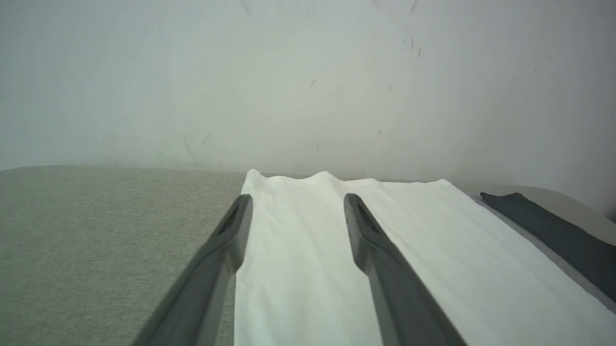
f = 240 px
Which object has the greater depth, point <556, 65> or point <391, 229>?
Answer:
point <556, 65>
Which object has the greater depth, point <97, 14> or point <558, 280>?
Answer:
point <97, 14>
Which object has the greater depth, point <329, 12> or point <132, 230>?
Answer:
point <329, 12>
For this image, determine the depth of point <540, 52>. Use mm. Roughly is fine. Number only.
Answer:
412
